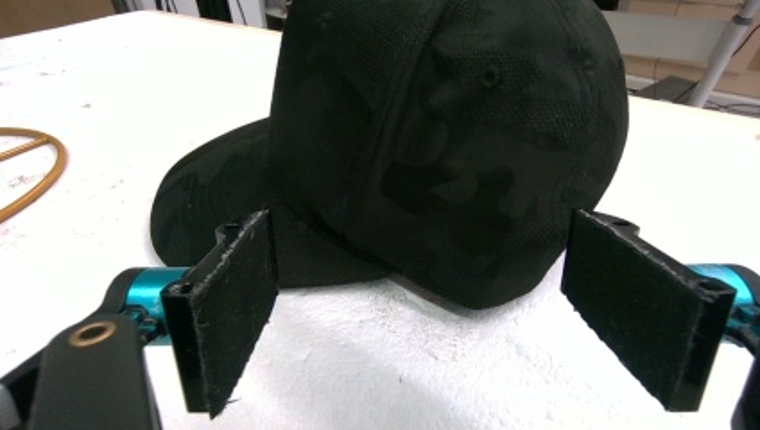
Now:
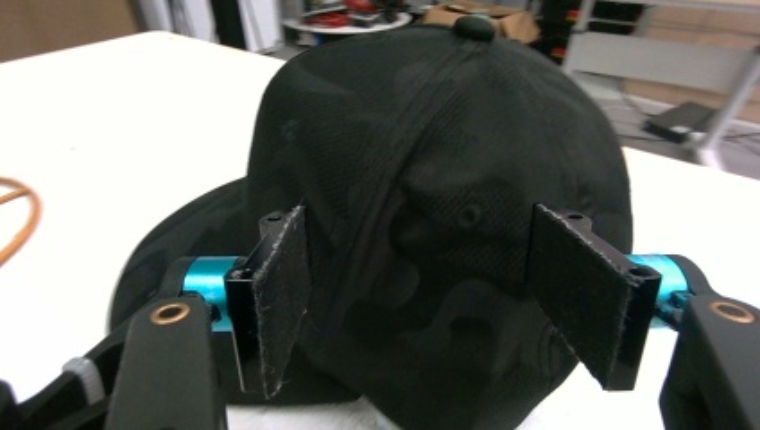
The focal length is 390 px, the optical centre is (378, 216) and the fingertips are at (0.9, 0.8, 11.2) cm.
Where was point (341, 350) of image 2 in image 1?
[379, 212]
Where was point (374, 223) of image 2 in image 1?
[409, 84]
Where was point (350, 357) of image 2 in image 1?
[387, 219]
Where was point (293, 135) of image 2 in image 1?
[327, 25]
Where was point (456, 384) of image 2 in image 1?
[482, 232]
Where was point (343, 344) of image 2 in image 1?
[381, 206]
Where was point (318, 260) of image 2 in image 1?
[358, 128]
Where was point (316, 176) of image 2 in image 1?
[355, 53]
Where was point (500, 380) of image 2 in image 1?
[522, 224]
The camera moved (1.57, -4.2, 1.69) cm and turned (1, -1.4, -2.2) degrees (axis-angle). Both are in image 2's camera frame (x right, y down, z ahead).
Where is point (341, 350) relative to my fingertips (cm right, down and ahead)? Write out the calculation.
Same point in image 1: (379, 212)
Lens distortion: small
With the camera's turn undone = (379, 212) rotated by (-1, 1.4, 2.2) degrees = (389, 219)
Shift in y = 219 − 350 = -131 px
Pixels from centre = 219 − 216 = 3 px
Depth = (focal length × move down − pixels from centre × move ahead) / shift = (390 × (-4.2) − 3 × 1.69) / (-131) = (-1638 − 5.07) / (-131) = -1643.07 / (-131) = 12.5 cm
Right of the camera = (x − centre x) × depth / focal length = (341 − 378) × 12.5 / 390 = -1.2 cm
Down from the camera = (y − centre y) × depth / focal length = (350 − 216) × 12.5 / 390 = 4.3 cm
From the fingertips = (right, down, depth) − fingertips = (-1.2, 4.3, 12.5) − (0.9, 0.8, 11.2) = (-2.1, 3.5, 1.3) cm
Between the fingers? no
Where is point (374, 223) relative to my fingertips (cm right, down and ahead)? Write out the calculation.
Same point in image 1: (409, 84)
Lens distortion: small
With the camera's turn undone = (409, 84) rotated by (-1, 1.4, 2.2) degrees = (423, 93)
Shift in y = 93 − 223 = -130 px
Pixels from centre = 93 − 216 = -123 px
Depth = (focal length × move down − pixels from centre × move ahead) / shift = (390 × (-4.2) − (-123) × 1.69) / (-130) = (-1638 − (-207.87)) / (-130) = -1430.13 / (-130) = 11.0 cm
Right of the camera = (x − centre x) × depth / focal length = (374 − 378) × 11.0 / 390 = -0.1 cm
Down from the camera = (y − centre y) × depth / focal length = (223 − 216) × 11.0 / 390 = 0.2 cm
From the fingertips = (right, down, depth) − fingertips = (-0.1, 0.2, 11.0) − (0.9, 0.8, 11.2) = (-1.0, -0.6, -0.2) cm
Between the fingers? yes
